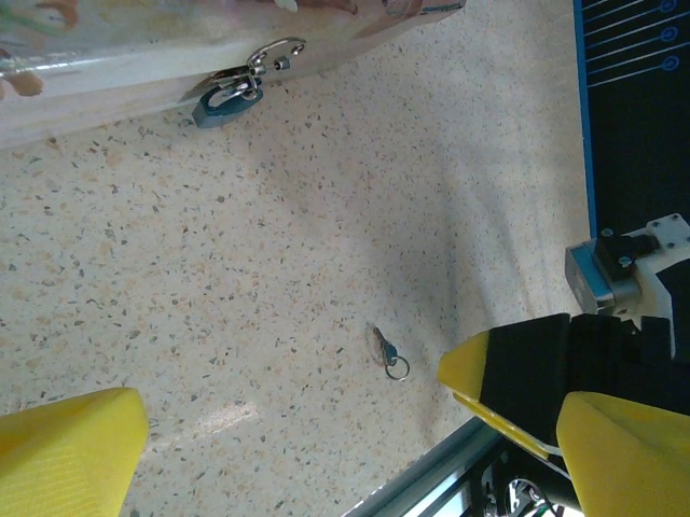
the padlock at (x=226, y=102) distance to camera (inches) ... 6
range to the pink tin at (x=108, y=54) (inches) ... 3
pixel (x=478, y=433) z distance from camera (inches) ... 14
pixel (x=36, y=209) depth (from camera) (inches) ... 6
